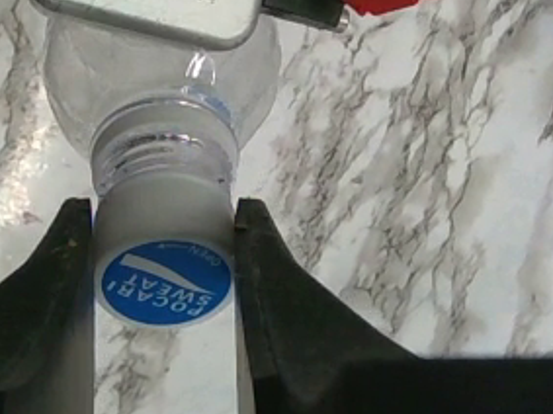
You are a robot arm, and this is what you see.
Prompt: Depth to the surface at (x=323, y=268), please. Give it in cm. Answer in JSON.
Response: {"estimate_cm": 47.1}

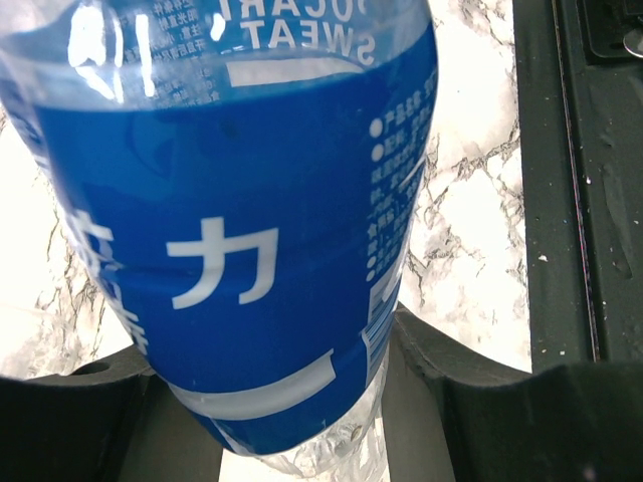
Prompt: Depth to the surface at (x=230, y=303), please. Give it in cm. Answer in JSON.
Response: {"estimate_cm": 5.6}

